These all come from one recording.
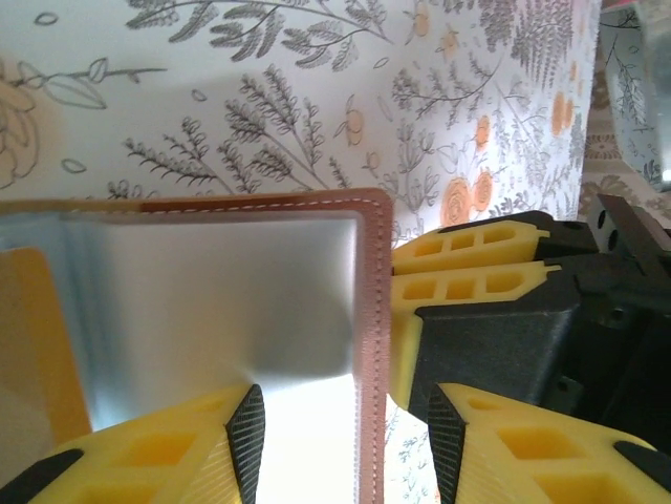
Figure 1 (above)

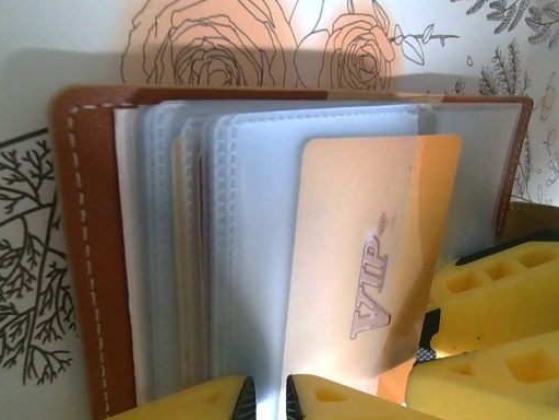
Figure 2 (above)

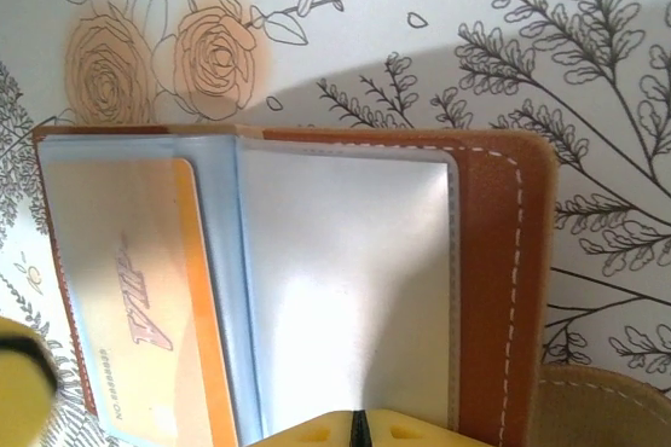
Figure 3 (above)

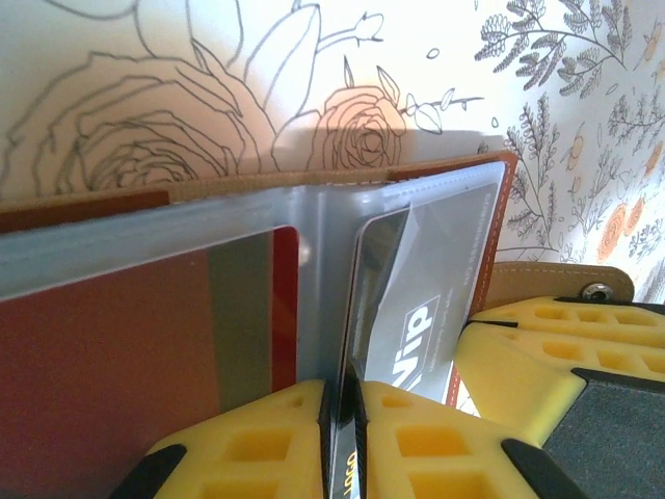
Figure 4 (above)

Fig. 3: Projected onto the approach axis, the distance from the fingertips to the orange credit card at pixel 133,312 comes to 5 cm.
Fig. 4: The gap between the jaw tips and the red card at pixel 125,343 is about 5 cm.
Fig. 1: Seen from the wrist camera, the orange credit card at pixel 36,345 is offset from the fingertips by 7 cm to the left.
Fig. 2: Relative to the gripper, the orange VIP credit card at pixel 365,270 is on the right.
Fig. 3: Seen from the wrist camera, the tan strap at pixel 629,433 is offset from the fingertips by 5 cm to the right.
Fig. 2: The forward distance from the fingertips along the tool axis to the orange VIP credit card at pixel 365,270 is 2 cm.
